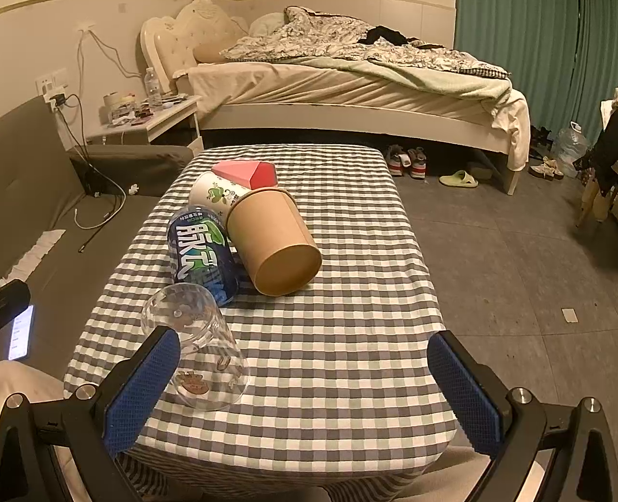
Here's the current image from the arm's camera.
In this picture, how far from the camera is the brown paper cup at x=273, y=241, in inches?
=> Looks like 10.8in.
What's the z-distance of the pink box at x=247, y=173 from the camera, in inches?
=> Roughly 15.9in from the viewpoint.
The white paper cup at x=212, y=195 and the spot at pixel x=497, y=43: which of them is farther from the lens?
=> The spot at pixel x=497, y=43.
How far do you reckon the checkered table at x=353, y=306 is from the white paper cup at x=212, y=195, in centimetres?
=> I'd say 22.0cm.
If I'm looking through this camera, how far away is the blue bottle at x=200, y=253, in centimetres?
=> 26.9cm, roughly.
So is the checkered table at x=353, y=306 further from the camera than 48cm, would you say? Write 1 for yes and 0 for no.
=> 0
